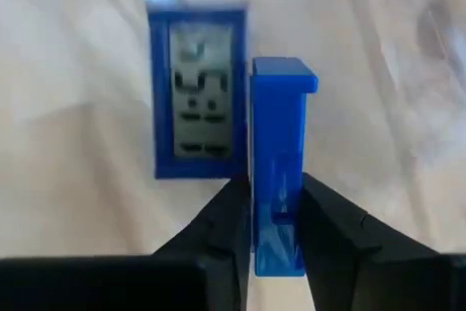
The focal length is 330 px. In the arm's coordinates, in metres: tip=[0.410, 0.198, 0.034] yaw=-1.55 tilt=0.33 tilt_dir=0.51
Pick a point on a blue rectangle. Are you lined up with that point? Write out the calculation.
Blue rectangle: at (283, 79)
Spot straight below the gripper: (277, 185)
Offset right in the picture ≈ 0.003 m
Offset up in the picture ≈ 0.033 m
Picture right, in the arm's axes = (cos(yaw), sin(yaw)) = (cos(-1.55), sin(-1.55)) = (0.021, -1.000)
Picture up, in the arm's axes = (-sin(yaw), cos(yaw)) = (1.000, 0.021)
Move = offset right · picture right + offset up · picture up = 0.003 · (0.021, -1.000) + 0.033 · (1.000, 0.021) = (0.033, -0.002) m
Goal = tip + move = (0.410, 0.198) + (0.033, -0.002) = (0.443, 0.196) m
Length of the move = √(0.033² + (-0.002)²) = 0.033 m
Lined up (within 0.02 m)? 0.033 ≥ 0.02, so no
